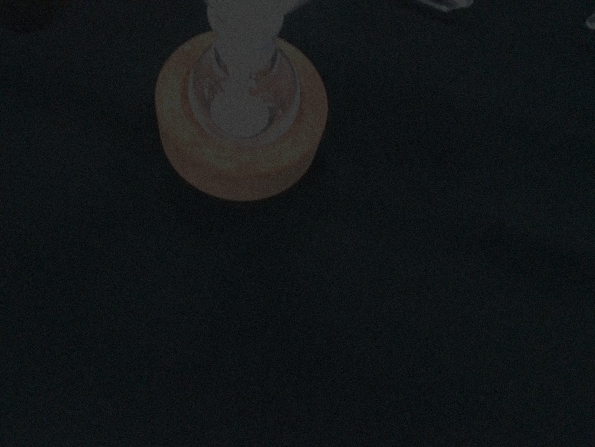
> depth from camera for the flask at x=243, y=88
0.244 m
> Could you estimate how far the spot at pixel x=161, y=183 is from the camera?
0.271 m
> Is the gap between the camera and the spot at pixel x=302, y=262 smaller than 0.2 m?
No
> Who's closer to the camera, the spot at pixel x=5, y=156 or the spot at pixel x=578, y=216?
The spot at pixel x=5, y=156
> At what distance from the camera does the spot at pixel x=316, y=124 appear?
0.263 m
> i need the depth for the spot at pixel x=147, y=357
0.242 m
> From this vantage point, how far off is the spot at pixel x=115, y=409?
0.233 m
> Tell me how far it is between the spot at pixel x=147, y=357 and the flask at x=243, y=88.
0.121 m
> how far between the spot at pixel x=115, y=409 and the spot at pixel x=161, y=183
0.103 m
